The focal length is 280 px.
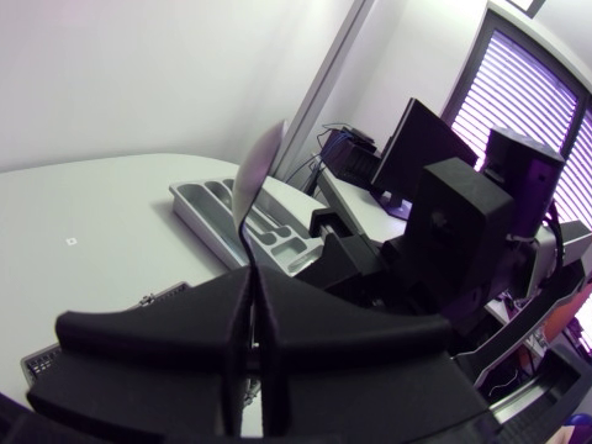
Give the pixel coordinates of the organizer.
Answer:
[204, 206]

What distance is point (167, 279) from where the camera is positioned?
436 millimetres

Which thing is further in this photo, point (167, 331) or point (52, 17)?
point (52, 17)

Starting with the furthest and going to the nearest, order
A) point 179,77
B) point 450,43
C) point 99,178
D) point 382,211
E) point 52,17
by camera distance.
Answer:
point 450,43, point 382,211, point 179,77, point 99,178, point 52,17

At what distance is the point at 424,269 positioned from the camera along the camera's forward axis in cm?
12.2

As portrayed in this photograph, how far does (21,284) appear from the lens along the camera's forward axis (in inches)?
9.91

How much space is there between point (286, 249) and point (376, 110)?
1.782 meters

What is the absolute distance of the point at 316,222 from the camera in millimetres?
190

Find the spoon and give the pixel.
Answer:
(264,157)

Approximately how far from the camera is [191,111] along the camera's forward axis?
78.7cm

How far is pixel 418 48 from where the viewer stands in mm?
1724

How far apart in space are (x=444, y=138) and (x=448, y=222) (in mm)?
1384

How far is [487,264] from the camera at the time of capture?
108 millimetres

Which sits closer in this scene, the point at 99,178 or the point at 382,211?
the point at 99,178

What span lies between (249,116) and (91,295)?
916 millimetres

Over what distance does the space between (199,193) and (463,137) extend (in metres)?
2.119

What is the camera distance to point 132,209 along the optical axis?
0.519m

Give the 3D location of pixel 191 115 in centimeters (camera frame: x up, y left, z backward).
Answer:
(34.0, 32.6, -79.8)

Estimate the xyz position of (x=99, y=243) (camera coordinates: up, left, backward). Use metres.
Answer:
(-0.045, 0.341, -0.403)
